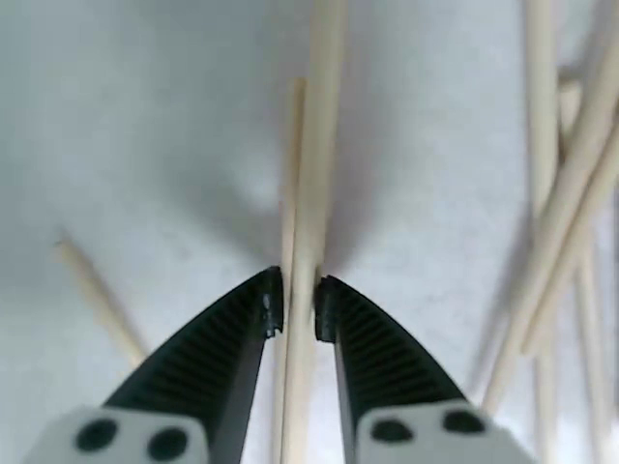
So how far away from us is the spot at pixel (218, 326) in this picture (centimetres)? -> 10.5 cm
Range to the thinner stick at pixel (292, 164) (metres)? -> 0.118 m
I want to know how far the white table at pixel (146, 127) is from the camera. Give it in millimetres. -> 113 mm
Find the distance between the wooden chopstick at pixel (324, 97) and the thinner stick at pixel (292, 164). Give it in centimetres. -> 2.0 cm
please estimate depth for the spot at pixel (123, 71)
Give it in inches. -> 4.2 in
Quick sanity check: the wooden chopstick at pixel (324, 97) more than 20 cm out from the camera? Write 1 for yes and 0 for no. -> 0
